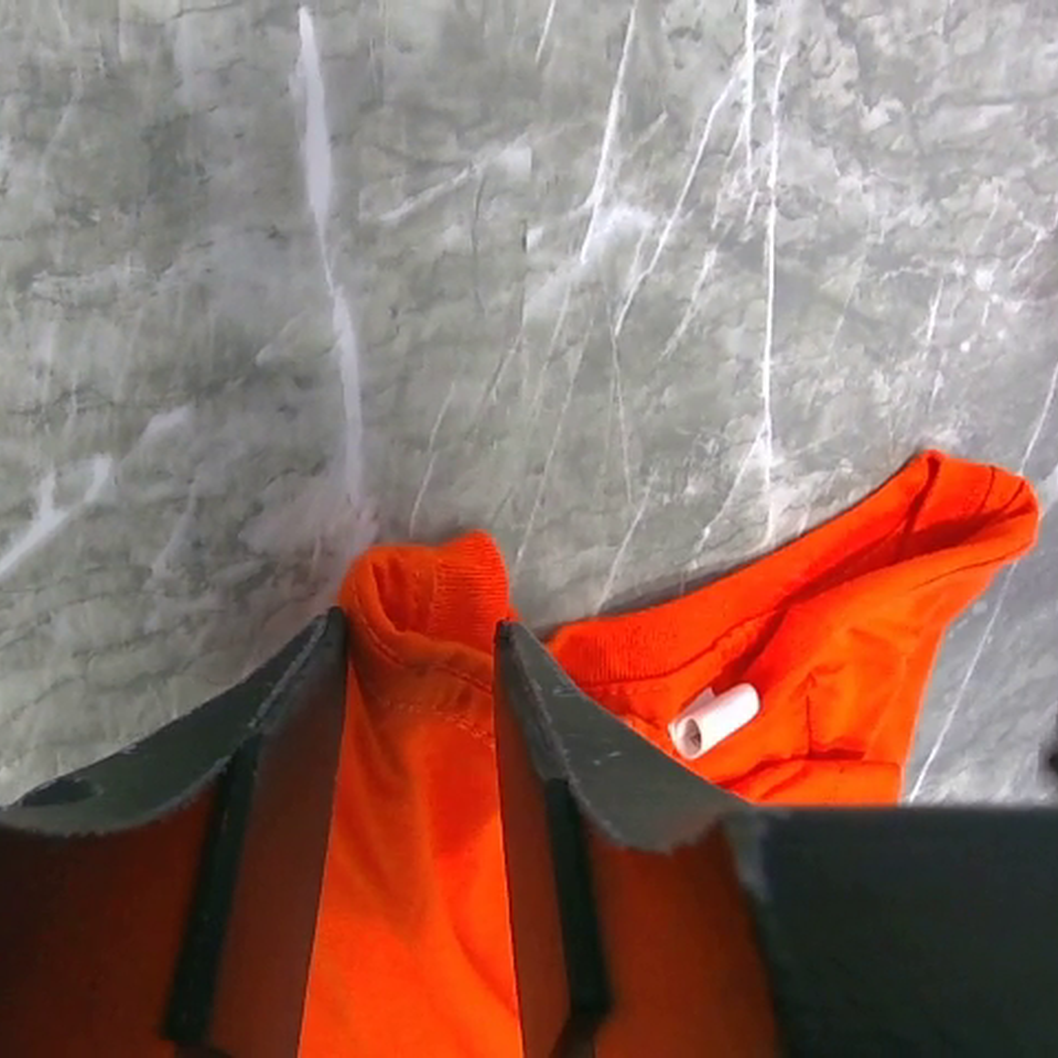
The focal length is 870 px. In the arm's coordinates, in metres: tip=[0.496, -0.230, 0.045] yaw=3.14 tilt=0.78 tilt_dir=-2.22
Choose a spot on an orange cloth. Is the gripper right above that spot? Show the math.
Orange cloth: pixel (832, 627)
Spot straight below the gripper: (374, 604)
Gap right in the image ≈ 0.130 m
Gap up in the image ≈ -0.028 m
Image right, in the arm's axes = (cos(yaw), sin(yaw)) = (cos(3.14), sin(3.14)) = (-1.000, 0.002)
Image up, in the arm's axes = (-sin(yaw), cos(yaw)) = (-0.002, -1.000)
Move = gap right × image right + gap up × image up = 0.130 × (-1.000, 0.002) + (-0.028) × (-0.002, -1.000) = (-0.130, 0.028) m
New position = tip + move = (0.496, -0.230) + (-0.130, 0.028) = (0.366, -0.202) m
Distance to move = √((-0.130)² + 0.028²) = 0.133 m
Lined up (within 0.02 m)? 0.133 ≥ 0.02, so no
